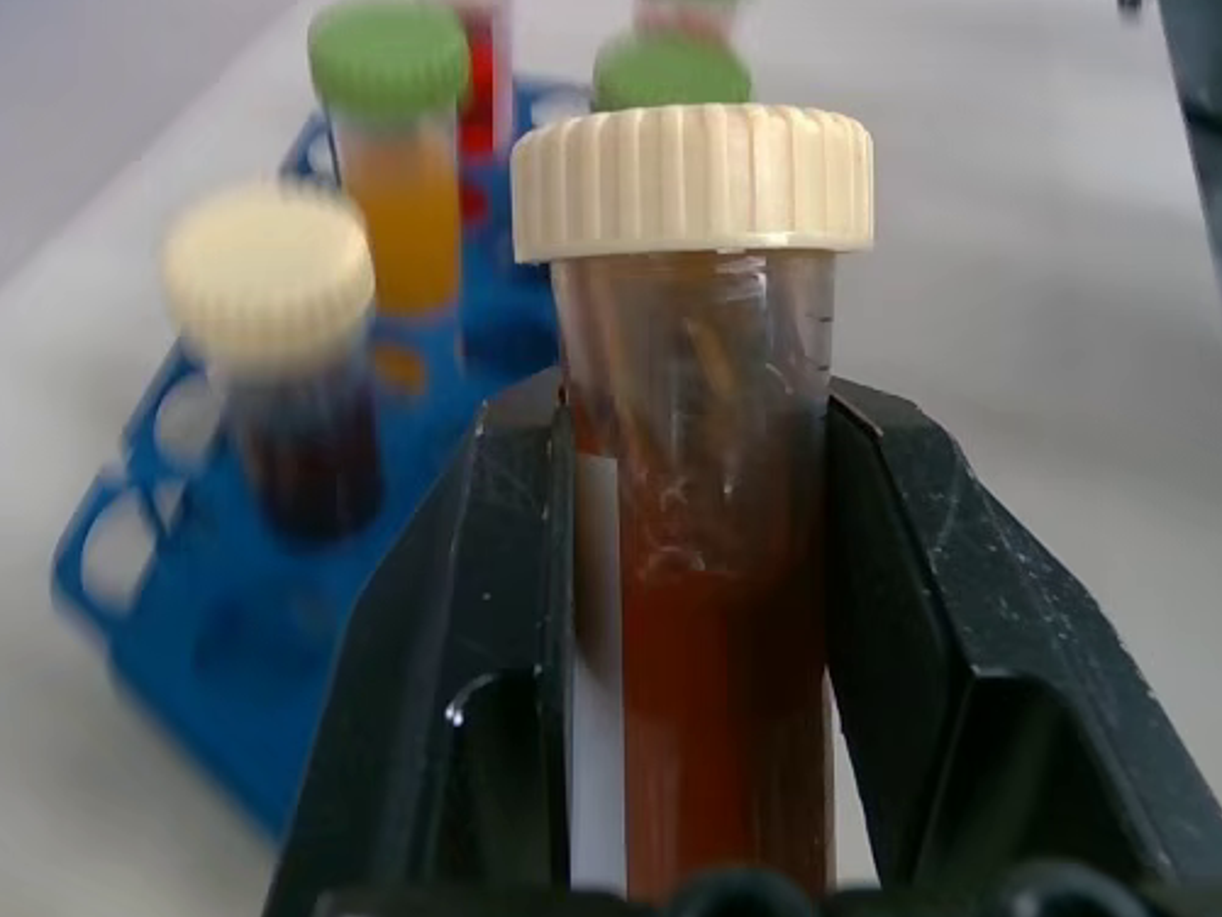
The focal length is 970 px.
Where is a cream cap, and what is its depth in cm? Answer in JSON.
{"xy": [684, 174], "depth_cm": 7.3}
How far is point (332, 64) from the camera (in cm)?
20.2
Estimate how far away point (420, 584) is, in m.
0.066
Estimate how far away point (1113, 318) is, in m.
0.336
